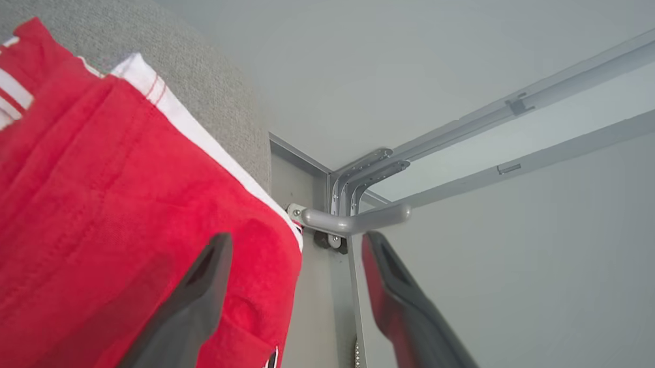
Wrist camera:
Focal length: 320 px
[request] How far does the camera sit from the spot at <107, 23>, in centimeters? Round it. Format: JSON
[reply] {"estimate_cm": 20}
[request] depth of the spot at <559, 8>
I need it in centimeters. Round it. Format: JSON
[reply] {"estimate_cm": 52}
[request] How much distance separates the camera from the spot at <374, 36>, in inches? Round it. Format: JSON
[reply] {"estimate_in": 21}
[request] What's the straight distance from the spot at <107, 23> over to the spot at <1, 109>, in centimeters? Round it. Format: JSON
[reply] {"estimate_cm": 11}
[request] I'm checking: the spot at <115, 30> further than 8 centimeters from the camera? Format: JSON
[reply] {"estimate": true}
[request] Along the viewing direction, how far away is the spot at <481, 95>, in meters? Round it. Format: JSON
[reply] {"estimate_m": 0.66}
